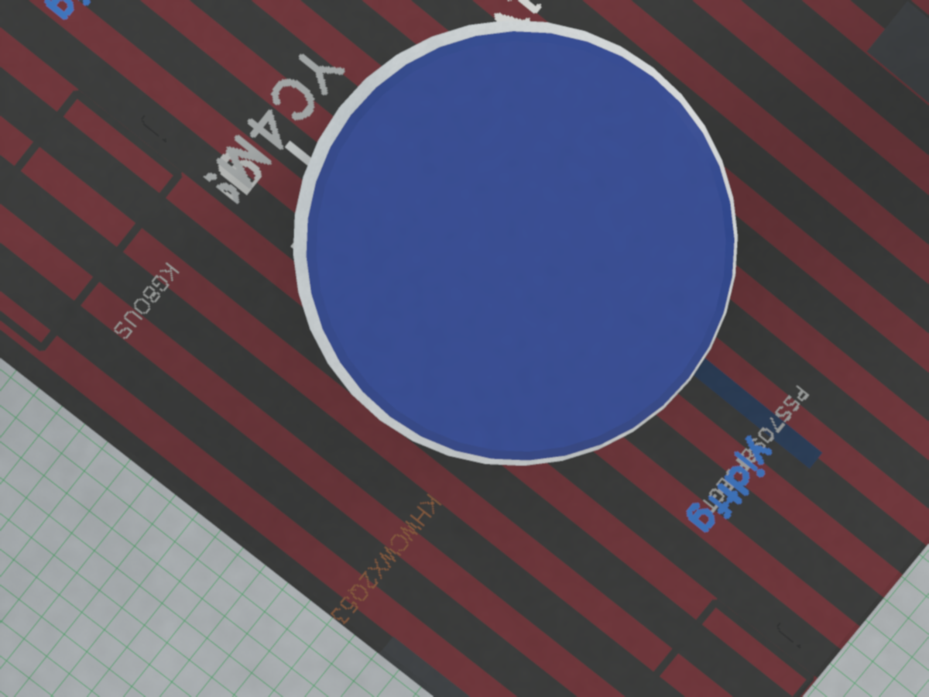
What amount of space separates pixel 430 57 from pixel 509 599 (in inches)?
7.53

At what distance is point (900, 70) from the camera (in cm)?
50.1

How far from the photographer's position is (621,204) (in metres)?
0.365

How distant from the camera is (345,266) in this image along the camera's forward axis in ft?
1.195

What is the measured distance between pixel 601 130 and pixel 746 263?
150mm

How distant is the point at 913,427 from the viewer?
0.509 metres

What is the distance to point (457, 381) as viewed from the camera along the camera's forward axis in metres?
0.366

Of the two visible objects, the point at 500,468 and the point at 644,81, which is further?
the point at 500,468

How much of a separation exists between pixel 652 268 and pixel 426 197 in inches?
1.76

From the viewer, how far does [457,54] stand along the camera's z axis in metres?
0.362

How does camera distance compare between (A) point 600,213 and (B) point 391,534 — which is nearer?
(A) point 600,213

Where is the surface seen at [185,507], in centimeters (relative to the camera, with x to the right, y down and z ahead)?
(-16.7, 9.5, 116.3)

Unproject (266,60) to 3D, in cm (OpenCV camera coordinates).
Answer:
(-5.1, -7.4, 49.7)

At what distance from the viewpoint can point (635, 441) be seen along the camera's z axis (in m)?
0.507

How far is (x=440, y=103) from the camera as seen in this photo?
362 millimetres

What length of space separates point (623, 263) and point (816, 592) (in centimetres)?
17.8

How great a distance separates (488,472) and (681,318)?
5.89 inches

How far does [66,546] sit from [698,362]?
33.50 inches

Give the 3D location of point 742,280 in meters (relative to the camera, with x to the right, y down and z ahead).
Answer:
(0.072, -0.018, 0.505)

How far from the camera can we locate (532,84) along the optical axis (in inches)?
14.27
